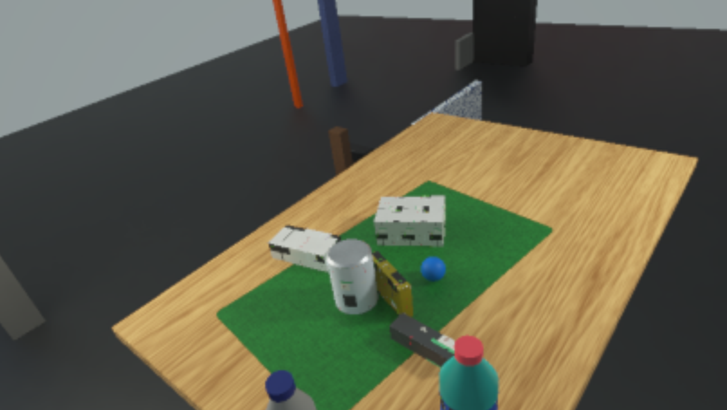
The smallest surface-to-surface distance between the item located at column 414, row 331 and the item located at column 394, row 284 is 0.4 in.
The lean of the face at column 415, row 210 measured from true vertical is 90°.
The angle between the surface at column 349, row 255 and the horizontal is 2°.
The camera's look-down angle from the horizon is 32°.
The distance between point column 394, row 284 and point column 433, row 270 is 4.0 in.
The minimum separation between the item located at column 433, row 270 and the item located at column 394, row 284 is 2.3 in.
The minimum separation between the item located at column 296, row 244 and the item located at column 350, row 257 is 2.6 in.
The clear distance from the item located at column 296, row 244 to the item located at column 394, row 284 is 3.9 in.
